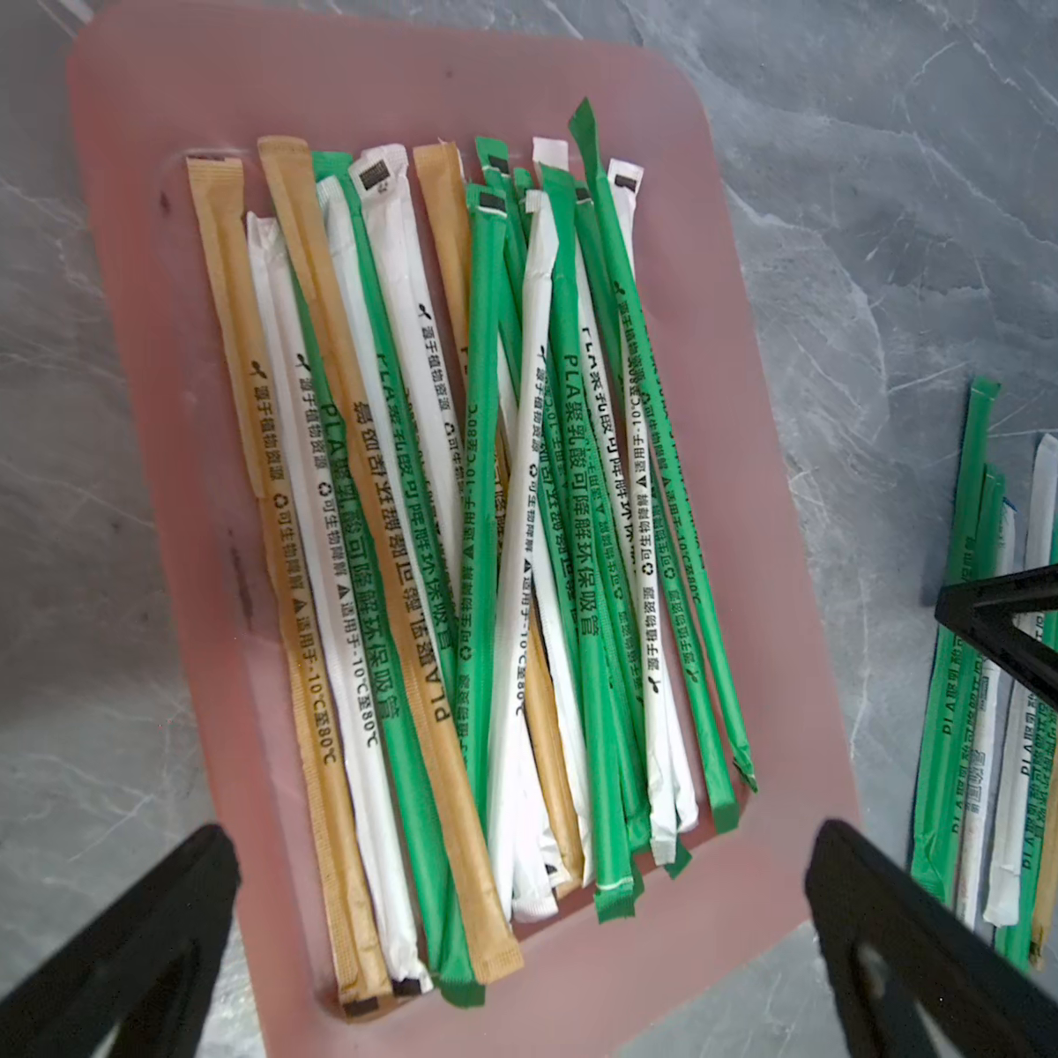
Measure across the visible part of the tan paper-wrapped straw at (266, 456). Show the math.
Physical size ≈ 23.2 cm
Endpoints: (213, 160), (365, 1000)
Apparent size = sqrt((365 - 213)^2 + (1000 - 160)^2) = 854 px
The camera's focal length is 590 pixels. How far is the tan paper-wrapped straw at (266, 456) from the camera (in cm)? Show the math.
Depth = focal length * physical size / apparent size = 590 * 23.2 / 854 = 16.0 cm
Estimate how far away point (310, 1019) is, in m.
0.167
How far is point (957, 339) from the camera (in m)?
0.311
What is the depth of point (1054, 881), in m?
0.294
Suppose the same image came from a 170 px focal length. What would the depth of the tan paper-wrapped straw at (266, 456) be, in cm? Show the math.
Depth = focal length * physical size / apparent size = 170 * 23.2 / 854 = 4.6 cm
